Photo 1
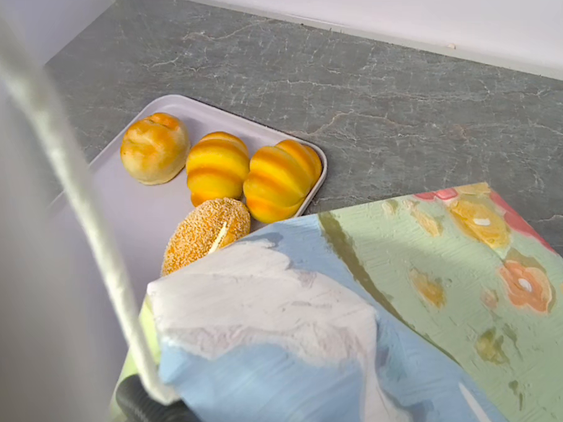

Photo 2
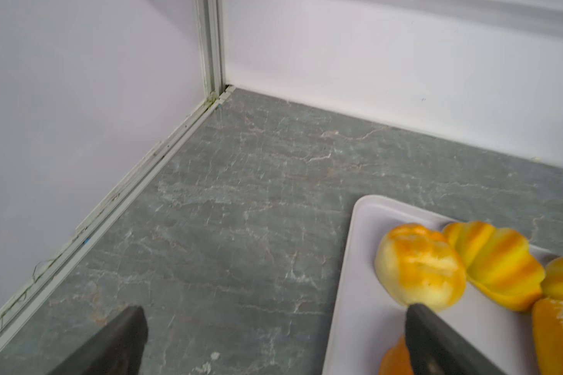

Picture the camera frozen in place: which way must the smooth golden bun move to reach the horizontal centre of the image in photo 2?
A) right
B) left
B
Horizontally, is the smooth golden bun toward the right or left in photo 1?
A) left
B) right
A
